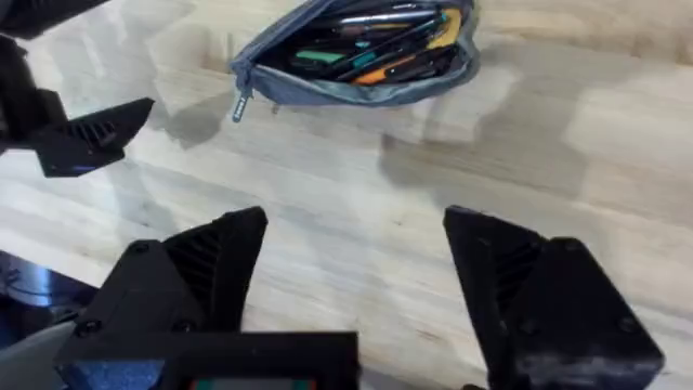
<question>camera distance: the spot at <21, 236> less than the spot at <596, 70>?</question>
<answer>no</answer>
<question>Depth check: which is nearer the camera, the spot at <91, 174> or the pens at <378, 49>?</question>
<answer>the pens at <378, 49></answer>
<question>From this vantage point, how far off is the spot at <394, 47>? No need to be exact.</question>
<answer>0.36 metres</answer>
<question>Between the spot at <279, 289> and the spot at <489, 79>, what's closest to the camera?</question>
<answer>the spot at <489, 79></answer>
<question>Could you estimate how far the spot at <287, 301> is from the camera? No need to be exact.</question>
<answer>0.52 metres</answer>
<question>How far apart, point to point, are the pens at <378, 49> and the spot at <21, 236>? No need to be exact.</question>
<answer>0.65 metres</answer>
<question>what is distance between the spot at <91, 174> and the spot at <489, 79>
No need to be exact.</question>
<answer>0.54 metres</answer>
